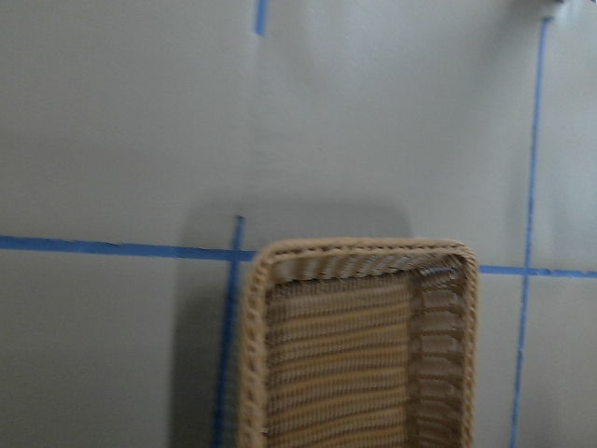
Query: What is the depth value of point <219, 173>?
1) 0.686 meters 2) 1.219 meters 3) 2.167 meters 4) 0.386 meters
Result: 4
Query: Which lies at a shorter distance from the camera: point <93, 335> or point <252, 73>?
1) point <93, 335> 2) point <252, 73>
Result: 1
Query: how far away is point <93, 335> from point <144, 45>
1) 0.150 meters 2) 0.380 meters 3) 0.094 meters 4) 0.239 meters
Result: 4
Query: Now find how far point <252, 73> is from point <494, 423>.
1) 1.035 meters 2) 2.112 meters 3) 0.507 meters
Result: 3
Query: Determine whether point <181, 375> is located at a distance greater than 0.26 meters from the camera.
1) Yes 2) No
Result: 1
